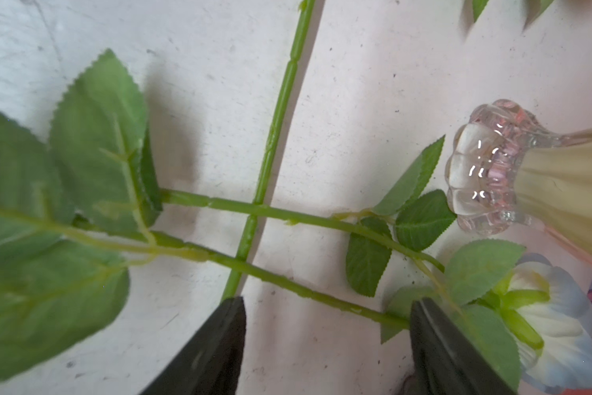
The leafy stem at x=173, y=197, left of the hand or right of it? I'm going with left.
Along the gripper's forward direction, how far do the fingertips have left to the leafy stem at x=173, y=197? 3.1 centimeters more.
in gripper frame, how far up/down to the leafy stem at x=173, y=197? It's 2.6 centimeters up.
